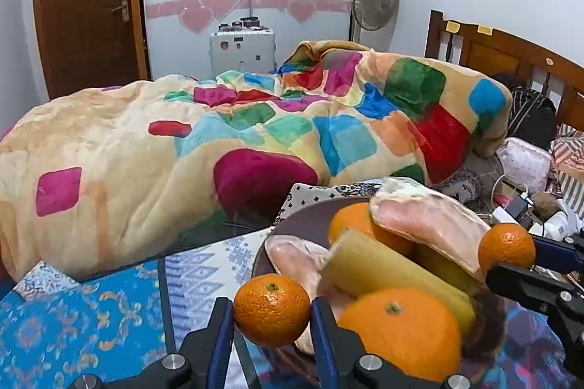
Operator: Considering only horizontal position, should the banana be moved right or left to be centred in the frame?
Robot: left
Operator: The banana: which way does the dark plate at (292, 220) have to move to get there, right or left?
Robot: right
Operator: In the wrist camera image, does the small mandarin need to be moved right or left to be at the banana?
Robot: right
